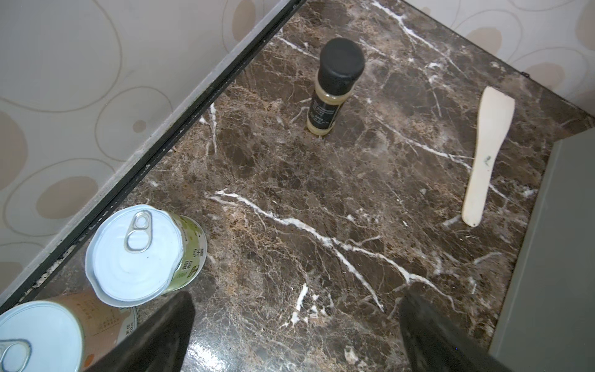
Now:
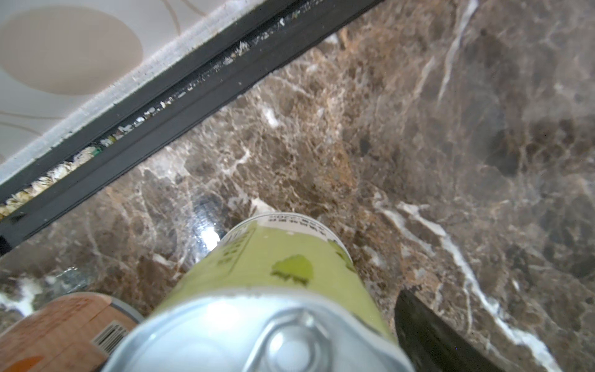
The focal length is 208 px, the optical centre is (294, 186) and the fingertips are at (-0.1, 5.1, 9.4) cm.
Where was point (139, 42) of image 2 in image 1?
[95, 182]
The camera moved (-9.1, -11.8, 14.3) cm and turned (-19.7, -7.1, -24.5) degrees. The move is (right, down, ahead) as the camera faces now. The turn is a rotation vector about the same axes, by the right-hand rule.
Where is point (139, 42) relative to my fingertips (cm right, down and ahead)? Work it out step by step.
Match in image 1: (95, 182)
Lens distortion: small, but non-square pixels can throw off triangulation
Estimated depth ≈ 12.2 cm
Right of the camera ≈ -9.1 cm
Down from the camera ≈ -7.9 cm
From the fingertips = (right, down, depth) − fingertips = (-9.1, -7.9, 12.2) − (-0.1, 5.1, 9.4) = (-9.0, -13.0, 2.8) cm
Between the fingers? no
